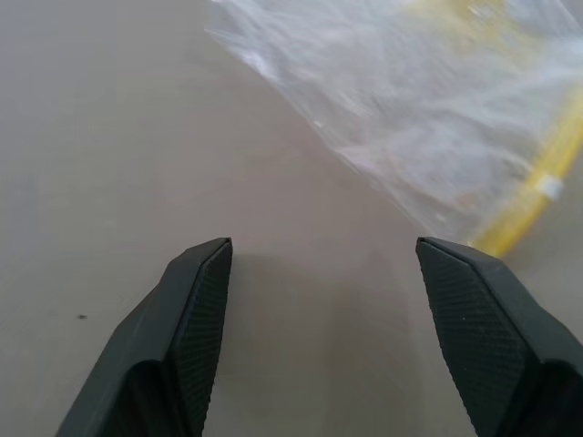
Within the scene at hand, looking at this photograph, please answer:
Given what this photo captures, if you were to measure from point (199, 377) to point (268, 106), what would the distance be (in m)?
0.12

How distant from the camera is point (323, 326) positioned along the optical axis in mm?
101

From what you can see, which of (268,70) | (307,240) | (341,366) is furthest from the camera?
(268,70)

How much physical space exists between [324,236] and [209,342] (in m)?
0.06

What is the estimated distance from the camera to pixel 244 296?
10.3 cm

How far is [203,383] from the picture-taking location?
0.07 m

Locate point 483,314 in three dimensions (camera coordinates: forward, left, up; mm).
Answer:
(68, -37, -18)

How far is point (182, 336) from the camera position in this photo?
0.06 meters

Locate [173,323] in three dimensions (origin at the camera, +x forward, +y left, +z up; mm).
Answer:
(62, 20, -18)

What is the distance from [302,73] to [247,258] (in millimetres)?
100

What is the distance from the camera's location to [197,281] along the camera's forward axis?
7.1 centimetres

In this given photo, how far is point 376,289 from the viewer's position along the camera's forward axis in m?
0.11

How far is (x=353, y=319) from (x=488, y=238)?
0.06 metres

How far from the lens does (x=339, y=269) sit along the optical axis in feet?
0.37

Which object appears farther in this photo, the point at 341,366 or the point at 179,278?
the point at 341,366

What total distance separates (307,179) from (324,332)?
0.06 metres

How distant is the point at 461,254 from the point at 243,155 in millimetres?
85

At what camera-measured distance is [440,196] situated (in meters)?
0.13

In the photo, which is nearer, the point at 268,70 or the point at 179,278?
the point at 179,278

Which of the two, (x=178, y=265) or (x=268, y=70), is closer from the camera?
(x=178, y=265)

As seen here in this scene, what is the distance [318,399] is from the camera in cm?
8.7

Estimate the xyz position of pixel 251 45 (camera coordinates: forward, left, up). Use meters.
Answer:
(0.173, 0.019, 0.084)

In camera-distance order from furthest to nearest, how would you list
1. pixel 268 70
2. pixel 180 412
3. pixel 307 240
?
pixel 268 70 → pixel 307 240 → pixel 180 412
